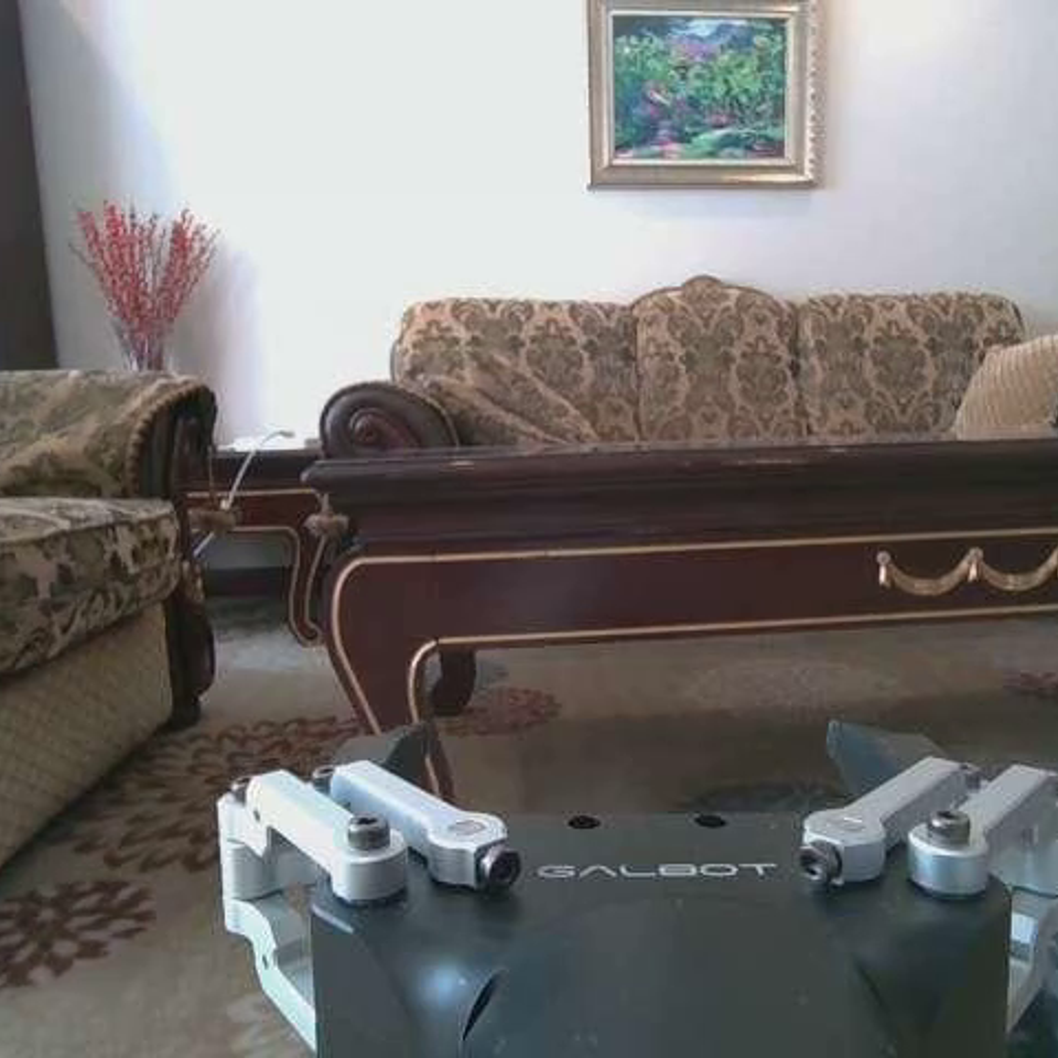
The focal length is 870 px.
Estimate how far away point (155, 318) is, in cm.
276.4
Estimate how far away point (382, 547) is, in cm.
92.9
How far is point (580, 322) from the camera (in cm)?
276.3
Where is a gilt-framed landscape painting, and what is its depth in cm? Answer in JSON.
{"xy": [706, 93], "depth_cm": 297.8}
